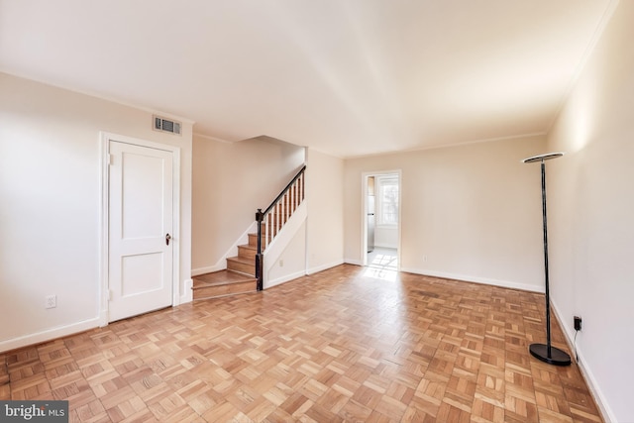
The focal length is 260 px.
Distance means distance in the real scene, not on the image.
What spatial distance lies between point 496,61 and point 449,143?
8.69ft

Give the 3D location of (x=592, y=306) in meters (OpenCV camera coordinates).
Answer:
(1.97, 0.68, 1.85)

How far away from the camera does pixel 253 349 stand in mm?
2348

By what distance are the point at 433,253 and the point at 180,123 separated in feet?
15.2

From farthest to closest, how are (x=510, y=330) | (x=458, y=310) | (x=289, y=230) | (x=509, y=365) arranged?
(x=289, y=230), (x=458, y=310), (x=510, y=330), (x=509, y=365)

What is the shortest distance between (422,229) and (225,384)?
4205 millimetres

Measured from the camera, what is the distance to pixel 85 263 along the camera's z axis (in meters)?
2.65

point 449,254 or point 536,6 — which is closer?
point 536,6

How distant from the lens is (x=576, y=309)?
227 cm

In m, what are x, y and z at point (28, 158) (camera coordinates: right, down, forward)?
(-2.58, -0.47, 2.32)

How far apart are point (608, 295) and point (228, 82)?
3.22 meters

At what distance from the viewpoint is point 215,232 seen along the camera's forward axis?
451 cm

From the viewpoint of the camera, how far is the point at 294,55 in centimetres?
197

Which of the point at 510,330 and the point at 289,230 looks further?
the point at 289,230

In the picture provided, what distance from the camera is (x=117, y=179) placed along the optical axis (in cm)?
283

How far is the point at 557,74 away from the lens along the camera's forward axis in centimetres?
225

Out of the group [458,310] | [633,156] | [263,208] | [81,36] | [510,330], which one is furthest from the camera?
[263,208]

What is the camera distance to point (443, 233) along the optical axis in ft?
15.6

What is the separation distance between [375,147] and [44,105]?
4.37 meters

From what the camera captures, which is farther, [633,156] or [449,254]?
[449,254]

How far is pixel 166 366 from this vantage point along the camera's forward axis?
2086 millimetres

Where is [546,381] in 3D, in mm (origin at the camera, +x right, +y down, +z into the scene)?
(1693, 1258, 1916)

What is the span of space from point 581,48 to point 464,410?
8.62ft
